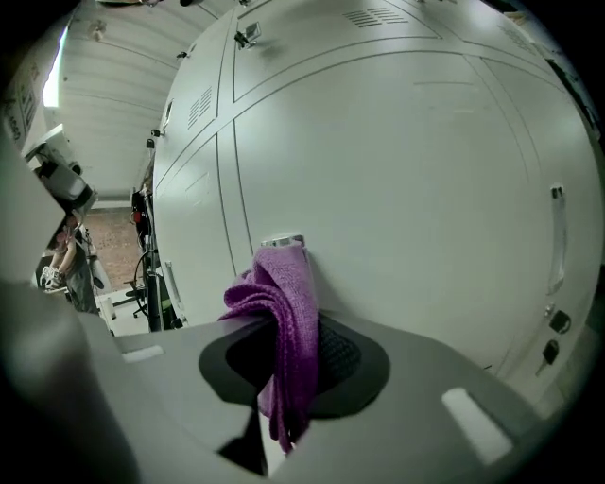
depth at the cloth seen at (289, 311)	8.2cm
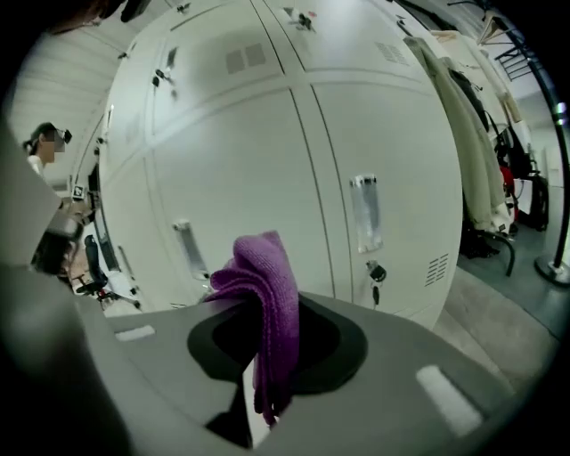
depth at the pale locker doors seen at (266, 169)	16.8cm
